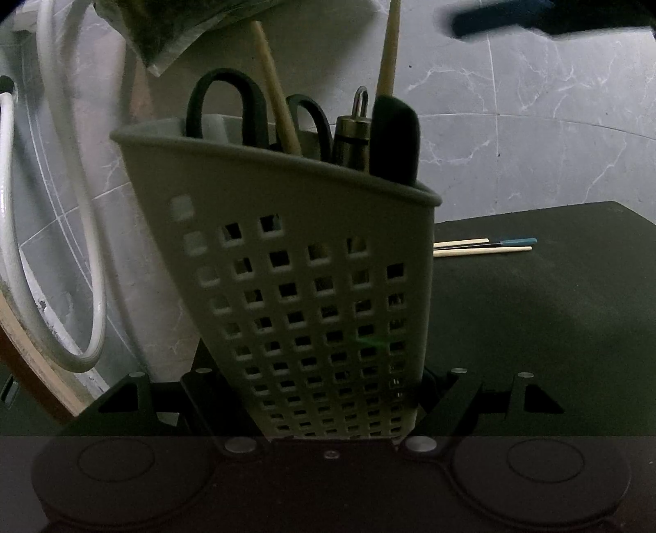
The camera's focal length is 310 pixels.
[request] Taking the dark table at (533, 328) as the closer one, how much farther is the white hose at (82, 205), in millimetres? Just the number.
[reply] 83
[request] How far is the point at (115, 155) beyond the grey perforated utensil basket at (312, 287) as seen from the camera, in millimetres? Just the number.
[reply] 200
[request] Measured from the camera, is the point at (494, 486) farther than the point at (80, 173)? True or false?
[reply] false
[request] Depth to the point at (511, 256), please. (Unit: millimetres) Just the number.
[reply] 309
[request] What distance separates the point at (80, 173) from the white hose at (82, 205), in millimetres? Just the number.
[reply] 44
